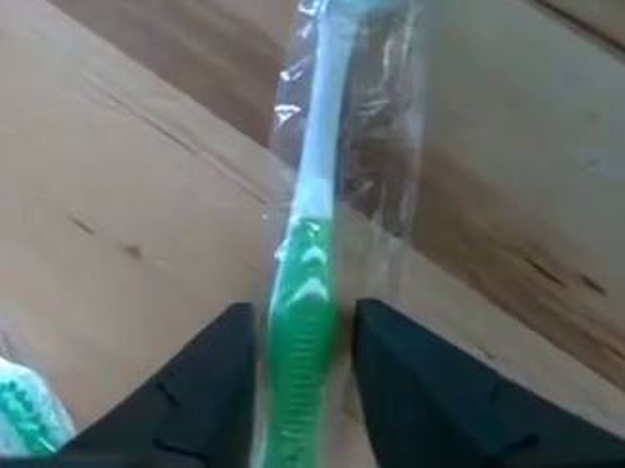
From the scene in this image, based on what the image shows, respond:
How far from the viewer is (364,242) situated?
0.339 feet

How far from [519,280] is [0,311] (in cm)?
9.3

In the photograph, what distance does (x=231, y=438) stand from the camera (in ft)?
0.233

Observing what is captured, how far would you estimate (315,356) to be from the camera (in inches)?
3.91

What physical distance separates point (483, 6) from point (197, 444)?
7.8 cm

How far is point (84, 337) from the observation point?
0.111 metres

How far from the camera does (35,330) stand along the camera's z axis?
11.2 cm

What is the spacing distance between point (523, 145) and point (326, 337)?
0.043 meters

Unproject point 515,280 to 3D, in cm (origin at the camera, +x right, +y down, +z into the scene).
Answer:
(3.2, 0.7, 10.2)

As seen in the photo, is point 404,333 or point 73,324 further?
point 73,324

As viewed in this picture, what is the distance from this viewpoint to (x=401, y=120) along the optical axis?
99 mm

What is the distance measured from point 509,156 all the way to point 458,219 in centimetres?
1.3

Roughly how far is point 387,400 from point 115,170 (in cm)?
6.0

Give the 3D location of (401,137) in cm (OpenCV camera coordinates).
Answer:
(1.4, -1.5, 9.9)

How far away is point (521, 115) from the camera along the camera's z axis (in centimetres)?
9.9

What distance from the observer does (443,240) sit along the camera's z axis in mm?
103

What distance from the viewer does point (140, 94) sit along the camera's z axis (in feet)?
0.345

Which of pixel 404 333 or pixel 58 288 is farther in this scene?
pixel 58 288

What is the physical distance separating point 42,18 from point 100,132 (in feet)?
0.076

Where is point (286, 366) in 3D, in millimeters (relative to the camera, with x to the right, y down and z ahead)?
(-4, 21, 100)
